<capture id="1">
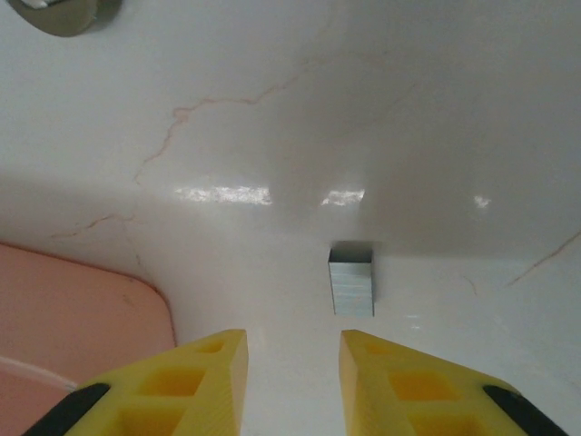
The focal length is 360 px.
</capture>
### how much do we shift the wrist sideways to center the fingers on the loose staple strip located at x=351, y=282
Right 18 millimeters.

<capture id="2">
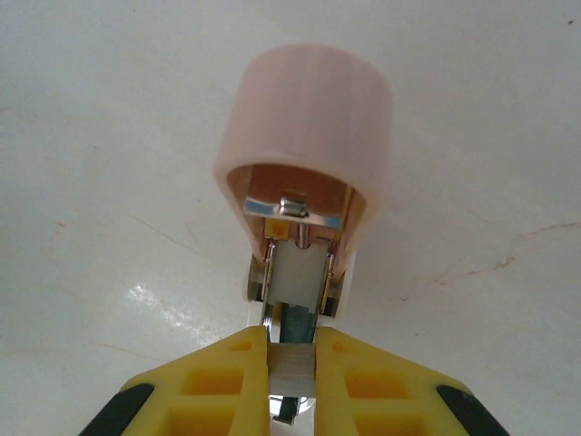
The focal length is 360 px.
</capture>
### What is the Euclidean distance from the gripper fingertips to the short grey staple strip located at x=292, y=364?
11 millimeters.

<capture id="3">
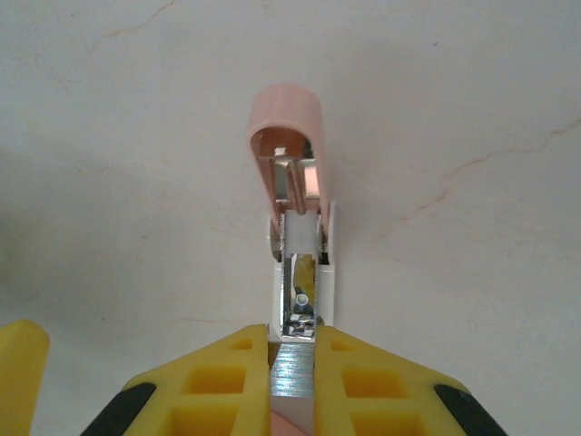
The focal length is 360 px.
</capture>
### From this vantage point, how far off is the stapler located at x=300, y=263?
146 millimeters.

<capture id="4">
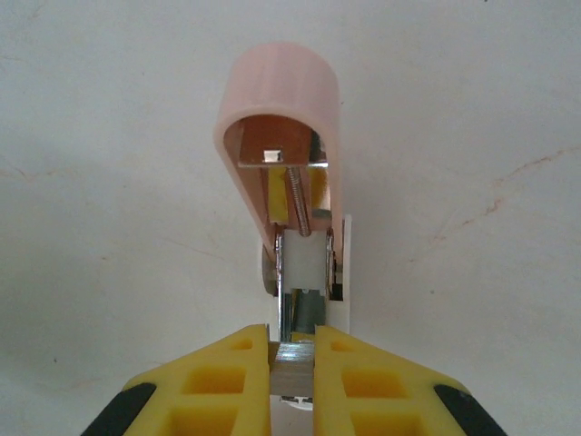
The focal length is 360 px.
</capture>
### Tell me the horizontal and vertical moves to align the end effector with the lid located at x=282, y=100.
Left 2 millimeters; up 63 millimeters.

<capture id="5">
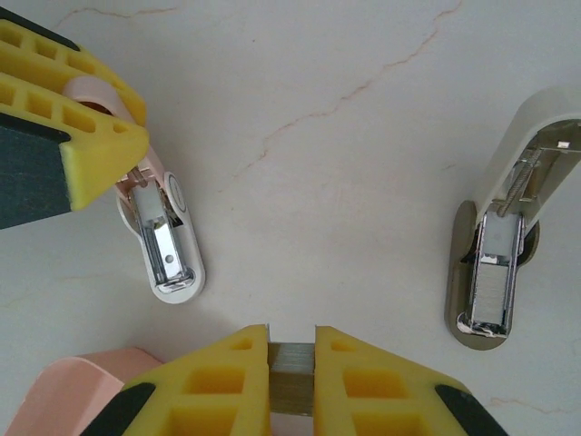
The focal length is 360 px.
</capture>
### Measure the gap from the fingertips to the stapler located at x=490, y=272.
103 millimeters.

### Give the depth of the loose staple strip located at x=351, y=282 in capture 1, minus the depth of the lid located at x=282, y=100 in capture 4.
52 millimeters.

